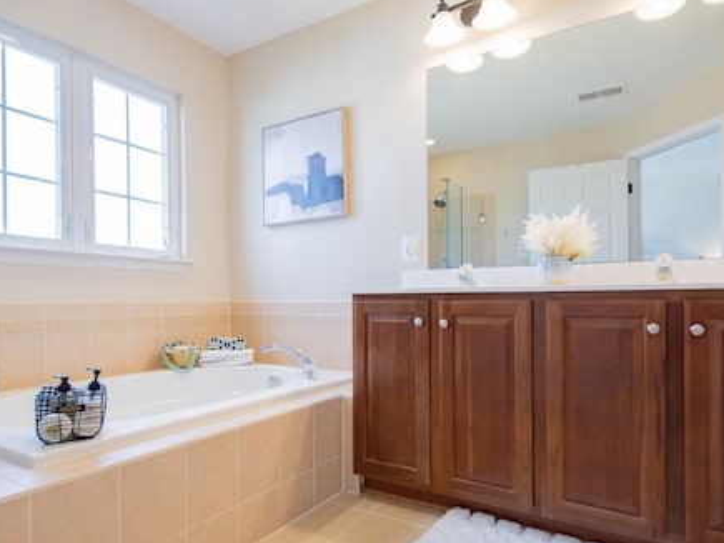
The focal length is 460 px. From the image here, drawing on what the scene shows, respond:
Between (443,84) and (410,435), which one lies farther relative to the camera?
(443,84)

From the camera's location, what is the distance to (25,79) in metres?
2.17

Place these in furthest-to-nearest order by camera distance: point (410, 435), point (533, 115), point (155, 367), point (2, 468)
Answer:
point (155, 367) > point (533, 115) > point (410, 435) > point (2, 468)

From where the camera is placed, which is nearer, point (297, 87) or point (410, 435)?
point (410, 435)

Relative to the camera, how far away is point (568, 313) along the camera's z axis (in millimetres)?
1480

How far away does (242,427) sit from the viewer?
1.52 m

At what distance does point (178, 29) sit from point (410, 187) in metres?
1.68

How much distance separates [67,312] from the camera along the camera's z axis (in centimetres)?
218

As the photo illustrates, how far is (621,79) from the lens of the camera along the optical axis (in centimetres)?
193

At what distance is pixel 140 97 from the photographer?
266cm

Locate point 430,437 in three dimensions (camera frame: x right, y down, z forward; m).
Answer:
(0.26, 0.63, 1.70)

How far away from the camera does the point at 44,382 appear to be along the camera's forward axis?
2065mm

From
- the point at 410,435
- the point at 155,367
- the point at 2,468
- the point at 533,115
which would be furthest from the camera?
the point at 155,367

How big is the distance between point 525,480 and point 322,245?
5.23ft

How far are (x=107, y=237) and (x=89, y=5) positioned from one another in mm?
1123

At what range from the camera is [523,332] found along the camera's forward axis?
1548mm

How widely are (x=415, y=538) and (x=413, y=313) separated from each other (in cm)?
80

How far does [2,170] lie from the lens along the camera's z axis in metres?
2.06

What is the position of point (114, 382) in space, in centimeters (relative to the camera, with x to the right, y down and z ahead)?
(-118, 53, 218)

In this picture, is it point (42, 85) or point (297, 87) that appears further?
point (297, 87)

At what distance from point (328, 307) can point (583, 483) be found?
1528mm

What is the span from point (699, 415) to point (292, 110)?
242 centimetres

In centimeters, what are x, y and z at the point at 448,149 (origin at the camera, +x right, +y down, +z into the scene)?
(42, -58, 226)
